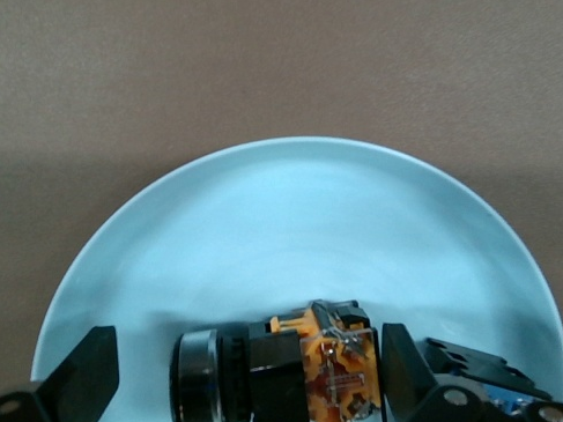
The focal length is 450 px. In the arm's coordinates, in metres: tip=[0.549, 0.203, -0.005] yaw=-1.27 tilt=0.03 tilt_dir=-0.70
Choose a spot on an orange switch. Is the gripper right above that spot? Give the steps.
Orange switch: at (276, 380)
Where the gripper would land: (252, 333)
Error right in the image ≈ 0.009 m
Error up in the image ≈ 0.001 m
Image right, in the arm's axes = (cos(yaw), sin(yaw)) = (cos(-1.27), sin(-1.27)) = (0.296, -0.955)
Image up, in the arm's axes = (-sin(yaw), cos(yaw)) = (0.955, 0.296)
Move = error right * image right + error up * image up = 0.009 * (0.296, -0.955) + 0.001 * (0.955, 0.296) = (0.004, -0.008) m
Target = tip + move = (0.549, 0.203) + (0.004, -0.008) = (0.553, 0.195) m
Distance to move = sqrt(0.004^2 + (-0.008)^2) = 0.009 m
Lined up (within 0.02 m)? 0.009 < 0.02, so yes
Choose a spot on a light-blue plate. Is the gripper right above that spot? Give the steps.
Light-blue plate: at (301, 230)
Where the gripper would land: (252, 333)
Error right in the image ≈ 0.019 m
Error up in the image ≈ 0.037 m
Image right, in the arm's axes = (cos(yaw), sin(yaw)) = (cos(-1.27), sin(-1.27)) = (0.296, -0.955)
Image up, in the arm's axes = (-sin(yaw), cos(yaw)) = (0.955, 0.296)
Move = error right * image right + error up * image up = 0.019 * (0.296, -0.955) + 0.037 * (0.955, 0.296) = (0.041, -0.007) m
Target = tip + move = (0.549, 0.203) + (0.041, -0.007) = (0.590, 0.196) m
Distance to move = sqrt(0.041^2 + (-0.007)^2) = 0.042 m
Lined up (within 0.02 m)? 0.042 >= 0.02, so no
